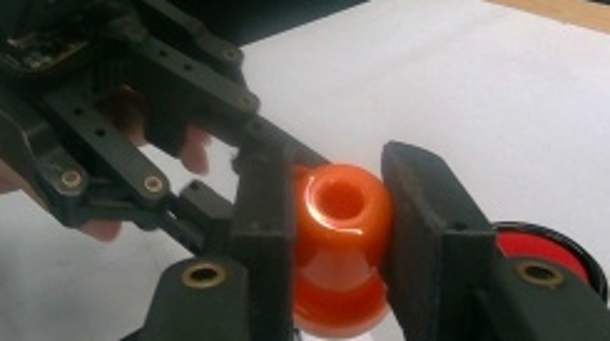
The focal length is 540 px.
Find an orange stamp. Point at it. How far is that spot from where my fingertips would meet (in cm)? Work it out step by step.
Where the fingertips would meet: pixel (333, 190), depth: about 11.2 cm
Orange stamp: pixel (337, 250), depth: about 9.2 cm
Forward = object depth - fingertip depth = 9.2 - 11.2 = -2.0 cm
Right of the fingertips: about -0.1 cm
Down from the fingertips: about 0.9 cm
Distance = sqrt(forward^2 + right^2 + down^2) = sqrt((-2.0)^2 + (-0.1)^2 + 0.9^2) = 2.2 cm
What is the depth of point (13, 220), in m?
0.36
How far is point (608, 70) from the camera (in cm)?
38.7
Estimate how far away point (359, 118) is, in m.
0.40
